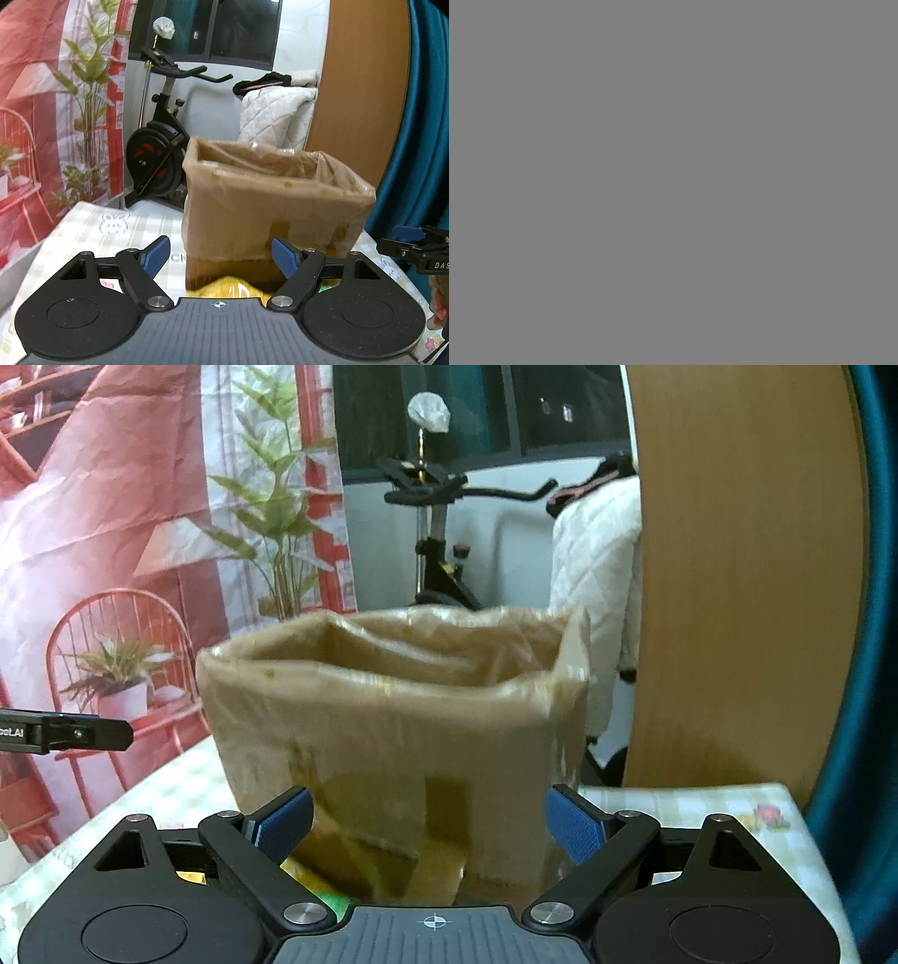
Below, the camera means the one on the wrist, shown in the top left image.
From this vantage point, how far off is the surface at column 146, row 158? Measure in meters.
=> The camera is 1.30 m from the surface at column 146, row 158.
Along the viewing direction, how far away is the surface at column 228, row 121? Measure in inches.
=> That's 53 in.
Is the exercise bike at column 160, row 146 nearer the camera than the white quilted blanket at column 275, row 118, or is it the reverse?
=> That would be the white quilted blanket.
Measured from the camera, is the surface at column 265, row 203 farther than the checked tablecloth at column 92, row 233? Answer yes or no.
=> no
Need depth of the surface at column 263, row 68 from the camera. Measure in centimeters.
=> I'd estimate 115 cm.
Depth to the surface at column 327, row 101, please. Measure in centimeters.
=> Around 57 cm.
